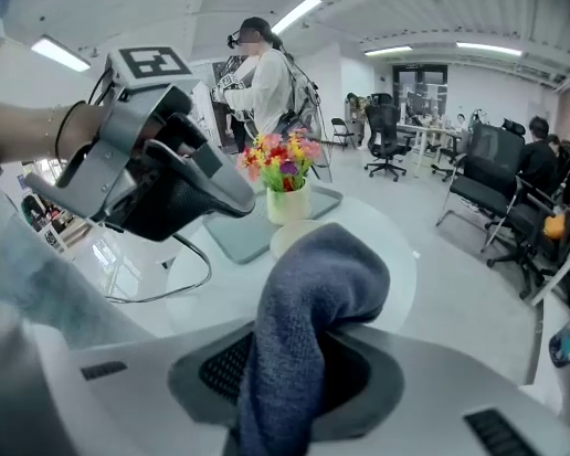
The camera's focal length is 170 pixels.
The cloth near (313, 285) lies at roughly 3.1 inches from the camera.
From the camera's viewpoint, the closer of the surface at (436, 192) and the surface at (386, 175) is the surface at (436, 192).
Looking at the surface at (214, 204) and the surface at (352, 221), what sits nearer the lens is the surface at (214, 204).
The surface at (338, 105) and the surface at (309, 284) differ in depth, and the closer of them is the surface at (309, 284).
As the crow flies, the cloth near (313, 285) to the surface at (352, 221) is 12.4 inches.
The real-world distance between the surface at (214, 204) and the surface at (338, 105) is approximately 178.4 inches.
